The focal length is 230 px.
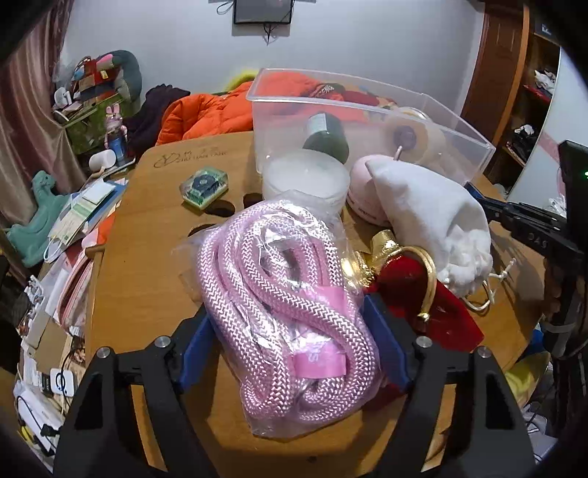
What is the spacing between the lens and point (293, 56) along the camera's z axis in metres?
1.29

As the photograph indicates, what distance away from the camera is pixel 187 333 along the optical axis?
7.8 cm

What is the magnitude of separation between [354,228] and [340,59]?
6.060 ft

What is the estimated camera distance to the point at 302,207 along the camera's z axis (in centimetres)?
12.0

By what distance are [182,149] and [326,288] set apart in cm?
22.5

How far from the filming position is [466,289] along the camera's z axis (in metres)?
0.10

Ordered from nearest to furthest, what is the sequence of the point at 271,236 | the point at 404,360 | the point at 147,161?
1. the point at 404,360
2. the point at 271,236
3. the point at 147,161

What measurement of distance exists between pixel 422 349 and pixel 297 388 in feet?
0.16

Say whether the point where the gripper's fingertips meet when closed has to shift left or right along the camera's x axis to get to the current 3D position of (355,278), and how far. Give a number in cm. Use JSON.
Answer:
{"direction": "right", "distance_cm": 3.0}

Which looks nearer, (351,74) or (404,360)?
(404,360)

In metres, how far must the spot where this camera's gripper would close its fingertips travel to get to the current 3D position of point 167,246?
0.10

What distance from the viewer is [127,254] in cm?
13.6

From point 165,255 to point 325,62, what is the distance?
185.8cm

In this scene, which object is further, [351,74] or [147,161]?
[351,74]

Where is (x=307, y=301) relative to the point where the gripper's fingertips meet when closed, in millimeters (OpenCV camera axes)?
(5, -9, -41)

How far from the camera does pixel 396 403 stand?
0.290 feet

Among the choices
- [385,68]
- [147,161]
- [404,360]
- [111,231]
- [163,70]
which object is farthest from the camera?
[385,68]

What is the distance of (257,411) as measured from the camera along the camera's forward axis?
0.07m

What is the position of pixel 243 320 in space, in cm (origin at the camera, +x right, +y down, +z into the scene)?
(-2.1, 3.5, 8.9)

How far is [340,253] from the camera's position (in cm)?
10.9

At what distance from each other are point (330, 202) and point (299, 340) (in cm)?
8.7

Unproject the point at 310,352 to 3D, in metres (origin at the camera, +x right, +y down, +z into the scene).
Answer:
(0.006, 0.046, 0.081)

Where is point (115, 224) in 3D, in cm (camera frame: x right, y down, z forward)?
(-15.6, -1.1, 15.1)

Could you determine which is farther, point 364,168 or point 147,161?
point 147,161

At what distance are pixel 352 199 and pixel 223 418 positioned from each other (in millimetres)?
165

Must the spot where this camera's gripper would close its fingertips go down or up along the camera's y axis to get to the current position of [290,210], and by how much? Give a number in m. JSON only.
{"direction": "up", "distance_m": 0.049}

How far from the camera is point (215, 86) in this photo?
4.483ft
